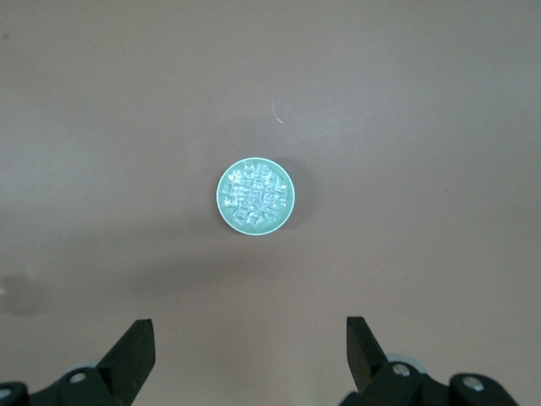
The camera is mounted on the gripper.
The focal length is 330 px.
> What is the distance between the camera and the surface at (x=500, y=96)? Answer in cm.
59.1 centimetres, roughly.
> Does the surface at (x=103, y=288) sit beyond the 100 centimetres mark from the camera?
No.
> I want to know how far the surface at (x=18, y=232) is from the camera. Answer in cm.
Depth: 62.2 centimetres.
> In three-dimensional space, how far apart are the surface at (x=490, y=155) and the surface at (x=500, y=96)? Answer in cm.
Looks like 10.7 centimetres.
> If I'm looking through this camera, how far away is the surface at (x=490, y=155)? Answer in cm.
I'd estimate 60.5 centimetres.
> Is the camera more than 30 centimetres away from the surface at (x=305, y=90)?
Yes.
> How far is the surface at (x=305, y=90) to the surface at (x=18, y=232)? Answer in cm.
The distance is about 60.7 centimetres.
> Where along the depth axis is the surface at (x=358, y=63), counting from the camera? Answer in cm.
Somewhere near 58.5 centimetres.
